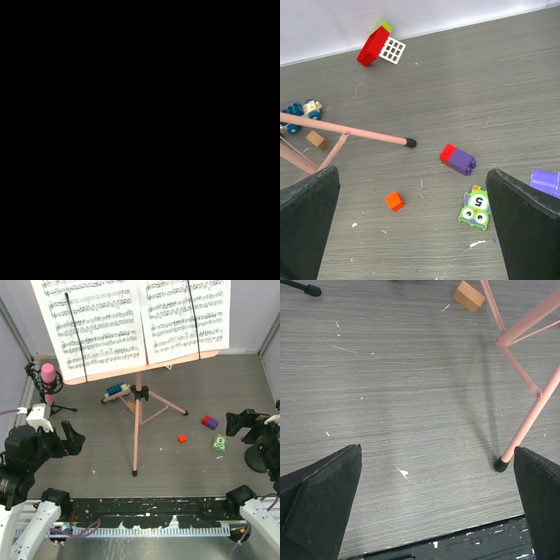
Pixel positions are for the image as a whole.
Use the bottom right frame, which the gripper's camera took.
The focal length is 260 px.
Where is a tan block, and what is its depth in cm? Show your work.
Pixel: (469, 297)
Endpoints: (457, 288), (481, 306)
Apparent size = √((481 - 457)² + (306 - 288)²) = 30 px
Real size ≈ 5.2 cm
Depth = focal length × real size / apparent size = 260 × 5.2 / 30 = 45.1 cm
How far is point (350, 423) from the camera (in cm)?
37.6
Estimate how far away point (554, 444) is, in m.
0.488
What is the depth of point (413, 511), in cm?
38.6
